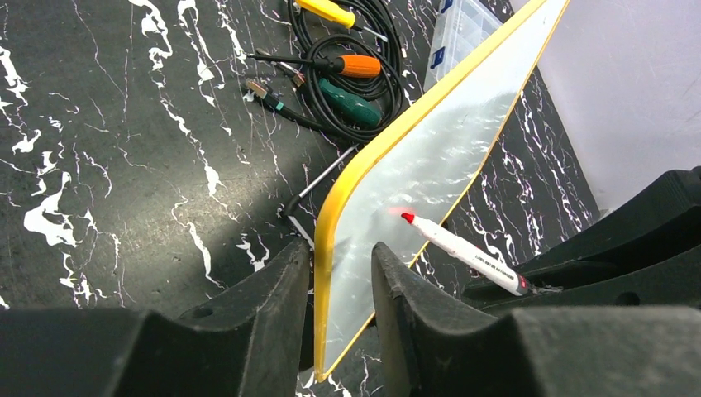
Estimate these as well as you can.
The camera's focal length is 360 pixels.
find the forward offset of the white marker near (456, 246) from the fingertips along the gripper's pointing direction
approx. 0.7 centimeters

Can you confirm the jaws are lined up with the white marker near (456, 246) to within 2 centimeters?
no

